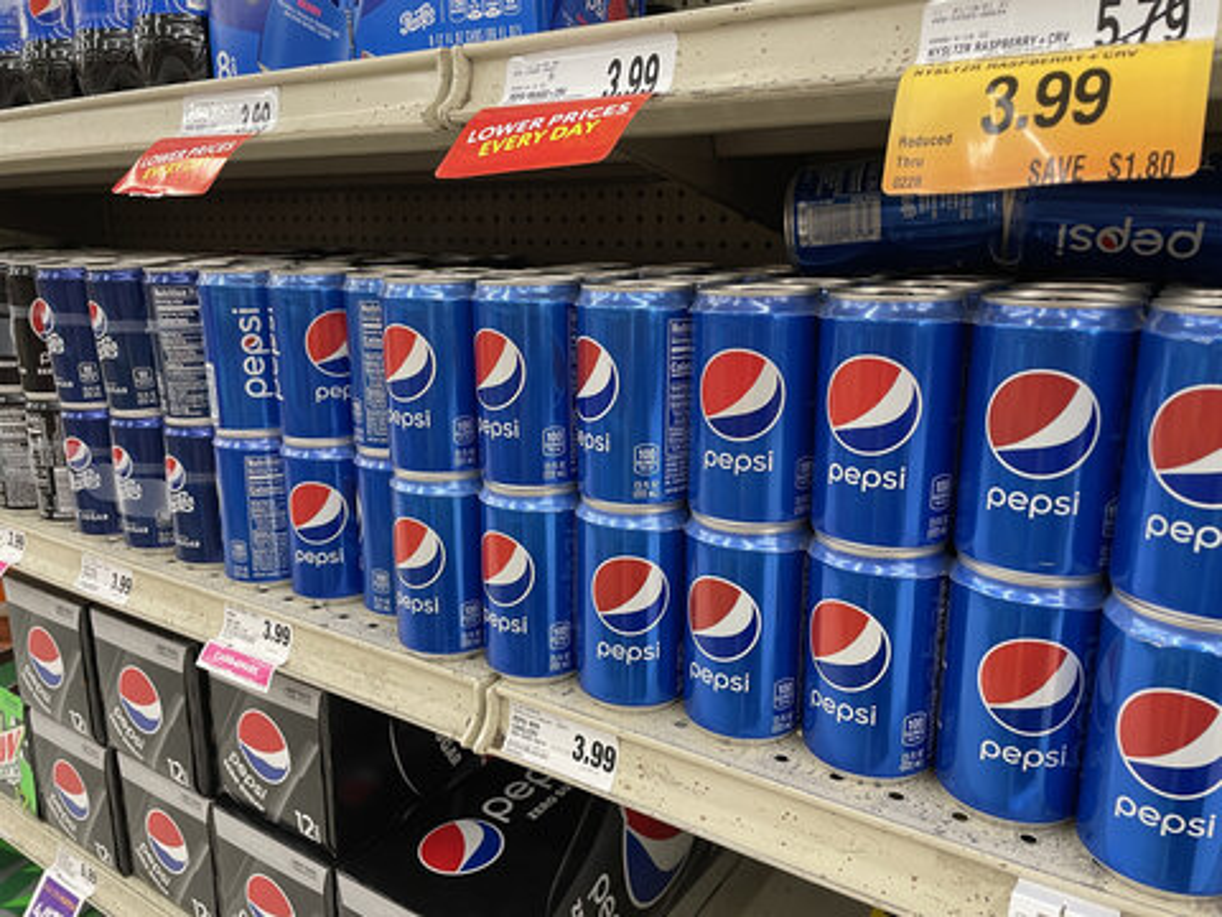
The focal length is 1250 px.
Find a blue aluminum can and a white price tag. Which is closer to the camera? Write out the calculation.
Blue aluminum can: at (1045, 429), depth: about 43.8 cm
White price tag: at (591, 70), depth: about 50.8 cm
Compare the depths: 43.8 < 50.8
Closer: blue aluminum can
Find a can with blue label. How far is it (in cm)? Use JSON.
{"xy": [871, 655], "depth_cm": 48.4}
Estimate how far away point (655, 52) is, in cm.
48.6
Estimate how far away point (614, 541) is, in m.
0.535
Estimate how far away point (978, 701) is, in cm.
46.4
